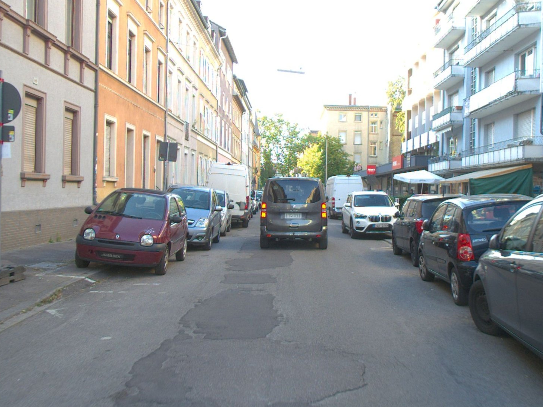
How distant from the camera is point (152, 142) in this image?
26.3 meters

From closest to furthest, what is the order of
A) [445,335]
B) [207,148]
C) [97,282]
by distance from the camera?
[445,335] < [97,282] < [207,148]

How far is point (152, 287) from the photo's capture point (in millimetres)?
9809

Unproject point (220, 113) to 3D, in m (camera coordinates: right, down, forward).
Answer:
(-4.33, -7.44, 51.81)

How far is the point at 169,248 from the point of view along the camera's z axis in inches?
442

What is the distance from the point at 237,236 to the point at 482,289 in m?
15.0

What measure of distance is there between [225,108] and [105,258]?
45.5 meters

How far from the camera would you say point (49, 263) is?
38.3 ft

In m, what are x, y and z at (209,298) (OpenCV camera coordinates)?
(-0.90, 1.34, 8.90)

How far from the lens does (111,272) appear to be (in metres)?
11.1

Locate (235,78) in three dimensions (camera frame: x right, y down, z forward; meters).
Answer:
(-3.76, -12.42, 62.56)

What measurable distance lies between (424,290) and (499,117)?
23.4m

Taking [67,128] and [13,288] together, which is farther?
[67,128]

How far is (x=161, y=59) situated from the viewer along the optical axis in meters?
27.6

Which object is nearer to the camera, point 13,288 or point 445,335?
point 445,335

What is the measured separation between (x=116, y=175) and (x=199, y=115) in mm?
19520

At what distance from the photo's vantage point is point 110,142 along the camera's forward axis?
20737mm

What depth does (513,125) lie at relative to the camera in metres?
28.6

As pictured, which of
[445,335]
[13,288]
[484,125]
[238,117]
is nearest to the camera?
[445,335]

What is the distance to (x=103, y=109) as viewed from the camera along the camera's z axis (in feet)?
63.6

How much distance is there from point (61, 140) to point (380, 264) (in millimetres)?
8808

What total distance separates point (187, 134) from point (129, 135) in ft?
38.5
